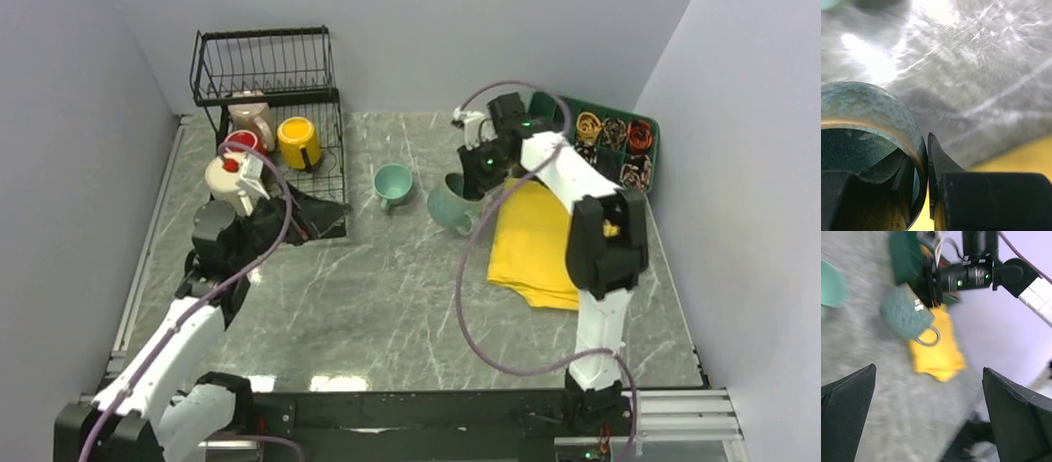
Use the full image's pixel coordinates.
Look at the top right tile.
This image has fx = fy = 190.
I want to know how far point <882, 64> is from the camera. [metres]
approximately 0.210m
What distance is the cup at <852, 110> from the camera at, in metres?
approximately 0.092m
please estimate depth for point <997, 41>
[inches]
approximately 7.2in
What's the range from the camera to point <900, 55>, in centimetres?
approximately 20.3cm
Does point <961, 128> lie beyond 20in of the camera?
no
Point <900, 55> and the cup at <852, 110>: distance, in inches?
approximately 5.0in
